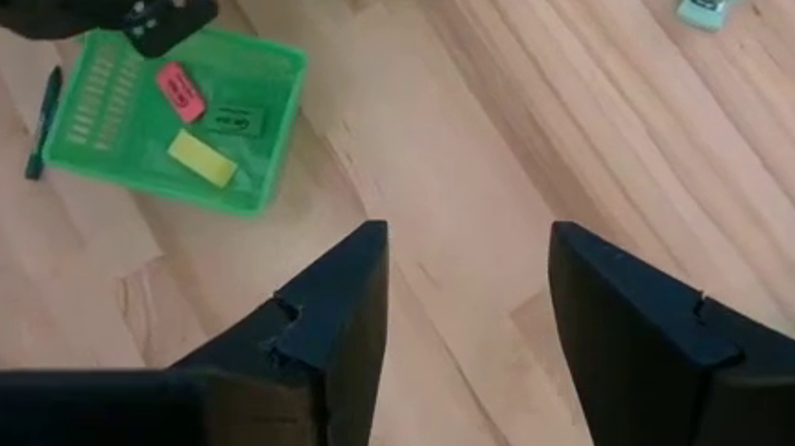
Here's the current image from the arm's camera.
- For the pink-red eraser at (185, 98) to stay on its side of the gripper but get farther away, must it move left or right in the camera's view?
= left
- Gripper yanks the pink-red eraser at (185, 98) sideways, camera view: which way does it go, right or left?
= right
